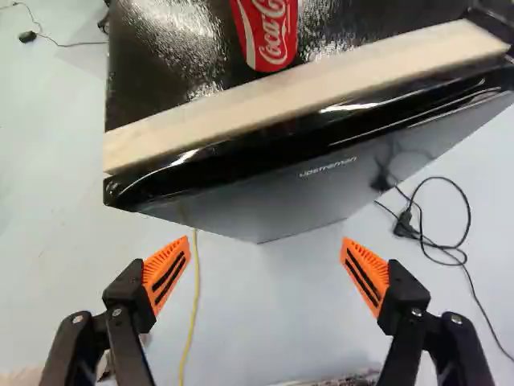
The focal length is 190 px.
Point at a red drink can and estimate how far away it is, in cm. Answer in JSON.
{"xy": [271, 30], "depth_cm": 16.3}
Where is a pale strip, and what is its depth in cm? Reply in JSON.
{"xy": [306, 92], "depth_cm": 18.7}
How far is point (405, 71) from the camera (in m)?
0.179
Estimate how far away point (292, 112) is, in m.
0.184
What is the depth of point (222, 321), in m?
0.872
